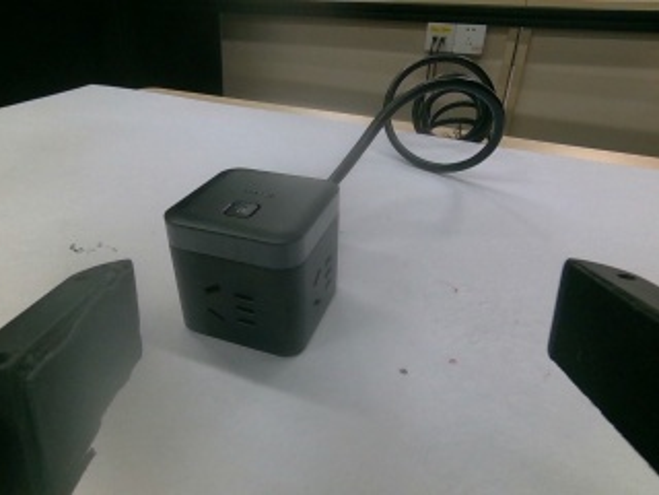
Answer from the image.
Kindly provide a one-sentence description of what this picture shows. A dark cube-shaped power strip with a coiled black cable stands on a white surface between two black gripper fingers, with wall sockets visible in the background.
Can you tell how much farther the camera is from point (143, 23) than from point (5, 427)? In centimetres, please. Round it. 102
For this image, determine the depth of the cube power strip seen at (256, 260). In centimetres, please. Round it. 16
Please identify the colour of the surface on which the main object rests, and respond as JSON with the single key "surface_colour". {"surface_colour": "white"}
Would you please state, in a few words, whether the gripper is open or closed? The gripper is open.
